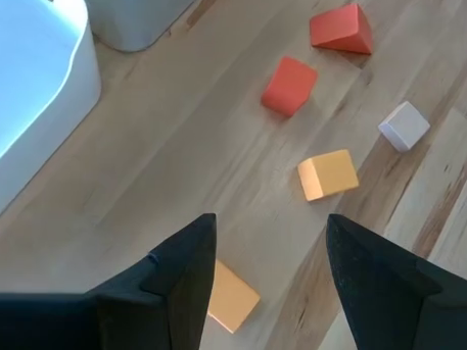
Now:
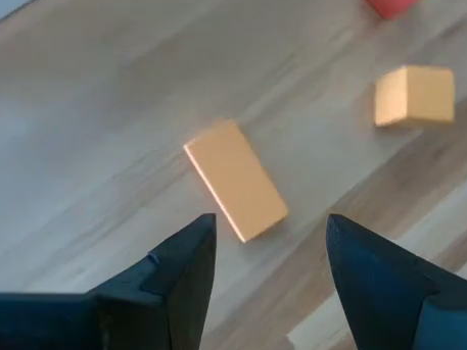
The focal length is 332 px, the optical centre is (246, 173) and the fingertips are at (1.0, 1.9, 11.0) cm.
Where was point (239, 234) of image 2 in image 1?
[227, 329]
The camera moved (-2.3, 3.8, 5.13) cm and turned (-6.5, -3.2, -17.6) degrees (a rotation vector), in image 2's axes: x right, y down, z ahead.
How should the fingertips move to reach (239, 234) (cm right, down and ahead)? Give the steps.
In image 1: (227, 329)
Lens distortion: small
Corrected for the turn = (227, 329) rotated by (6.5, 3.2, 17.6) degrees = (207, 276)
Disparity in y = 276 - 234 = 42 px
Pixels from centre = 276 - 173 = 103 px
Depth = (focal length * move down - pixels from centre * move ahead) / disparity = (332 * 3.8 - 103 * 5.13) / 42 = (1261.6 - 528.39) / 42 = 733.21 / 42 = 17.5 cm
Right of the camera = (x - centre x) * depth / focal length = (239 - 246) * 17.5 / 332 = -0.4 cm
Down from the camera = (y - centre y) * depth / focal length = (234 - 173) * 17.5 / 332 = 3.2 cm
Offset = (right, down, depth) - fingertips = (-0.4, 3.2, 17.5) - (1.0, 1.9, 11.0) = (-1.4, 1.3, 6.5) cm
If I closed now, would that point be between the fingertips? no
